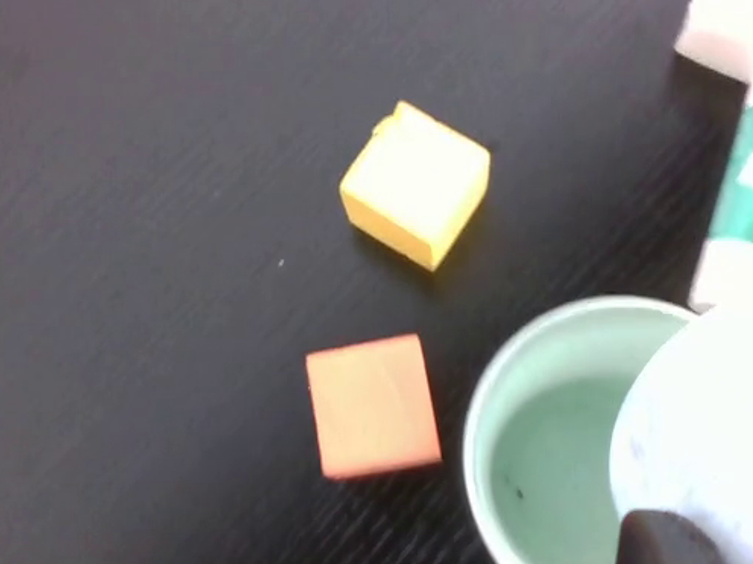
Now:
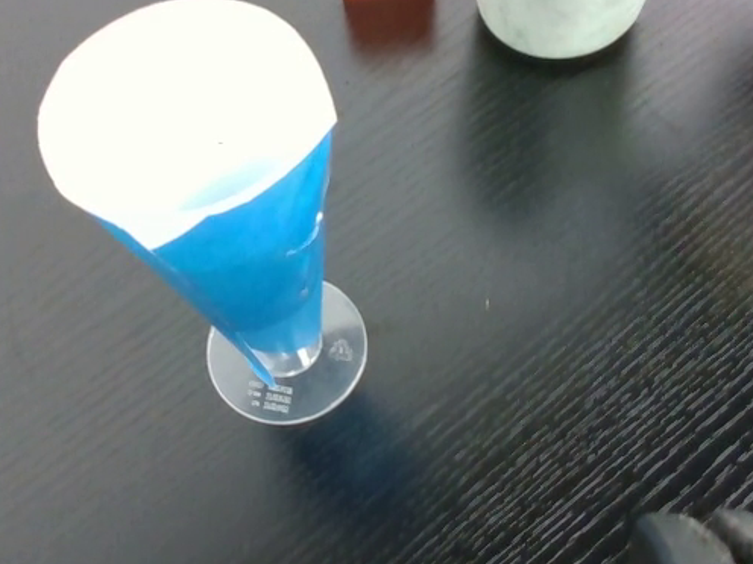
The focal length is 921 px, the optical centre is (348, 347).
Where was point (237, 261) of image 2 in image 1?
out of view
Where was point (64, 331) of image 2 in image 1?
out of view
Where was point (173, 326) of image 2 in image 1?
out of view
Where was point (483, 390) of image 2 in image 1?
out of view
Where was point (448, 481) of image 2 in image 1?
out of view
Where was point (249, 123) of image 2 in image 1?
out of view
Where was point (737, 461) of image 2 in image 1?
out of view
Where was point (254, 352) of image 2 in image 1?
out of view
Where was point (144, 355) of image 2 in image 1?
out of view
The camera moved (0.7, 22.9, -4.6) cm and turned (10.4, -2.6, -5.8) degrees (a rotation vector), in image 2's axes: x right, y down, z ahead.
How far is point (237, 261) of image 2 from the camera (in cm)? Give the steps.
Match in image 1: out of view, so can't triangulate
Depth by eye ≈ 20.2 cm
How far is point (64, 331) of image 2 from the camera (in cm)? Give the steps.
Match in image 1: out of view, so can't triangulate
Depth by eye ≈ 32.8 cm
